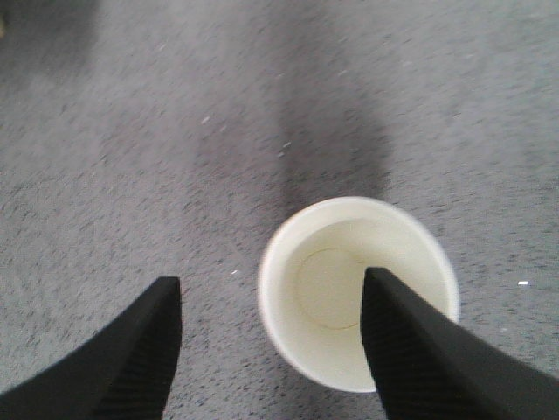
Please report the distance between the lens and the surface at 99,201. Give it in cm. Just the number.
35.1
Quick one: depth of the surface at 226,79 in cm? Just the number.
37.2
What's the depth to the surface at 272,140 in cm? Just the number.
35.5
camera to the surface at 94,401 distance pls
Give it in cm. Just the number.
6.3
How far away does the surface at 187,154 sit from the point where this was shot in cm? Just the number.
35.7
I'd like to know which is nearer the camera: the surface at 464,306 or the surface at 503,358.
surface at 503,358
